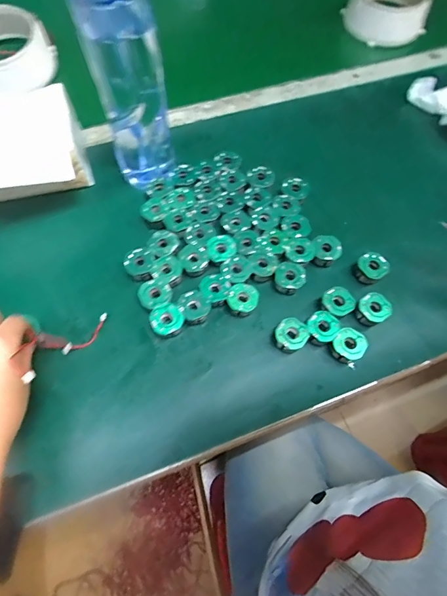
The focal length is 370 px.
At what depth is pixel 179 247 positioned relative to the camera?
15.68 inches

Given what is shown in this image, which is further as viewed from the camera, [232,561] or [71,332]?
[232,561]

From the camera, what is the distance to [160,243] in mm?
403

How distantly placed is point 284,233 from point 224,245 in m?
0.071

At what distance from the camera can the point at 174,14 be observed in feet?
3.318

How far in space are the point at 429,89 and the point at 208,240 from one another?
393mm

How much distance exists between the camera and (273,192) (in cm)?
43.8

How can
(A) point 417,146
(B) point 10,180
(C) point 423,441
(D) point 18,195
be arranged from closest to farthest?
1. (B) point 10,180
2. (D) point 18,195
3. (A) point 417,146
4. (C) point 423,441

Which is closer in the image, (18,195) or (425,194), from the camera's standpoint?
(18,195)

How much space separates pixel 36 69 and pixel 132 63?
316 mm

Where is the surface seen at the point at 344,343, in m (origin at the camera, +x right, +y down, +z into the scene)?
(0.120, 0.045, 0.363)

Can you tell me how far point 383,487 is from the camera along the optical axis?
1.025ft

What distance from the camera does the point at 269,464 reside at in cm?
46.7

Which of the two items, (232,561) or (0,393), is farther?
(232,561)

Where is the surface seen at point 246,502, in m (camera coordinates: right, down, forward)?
(0.029, 0.255, 0.455)

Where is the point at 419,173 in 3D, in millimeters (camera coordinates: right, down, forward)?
(324, -206, 602)

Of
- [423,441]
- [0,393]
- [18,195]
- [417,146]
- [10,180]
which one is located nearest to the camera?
[0,393]

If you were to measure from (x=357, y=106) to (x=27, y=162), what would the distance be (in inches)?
20.19

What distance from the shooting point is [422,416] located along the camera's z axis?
3.575 ft

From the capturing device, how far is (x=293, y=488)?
1.502 ft

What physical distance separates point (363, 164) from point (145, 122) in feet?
1.609

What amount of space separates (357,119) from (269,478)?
58.9 cm

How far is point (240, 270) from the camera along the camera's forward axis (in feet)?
1.265
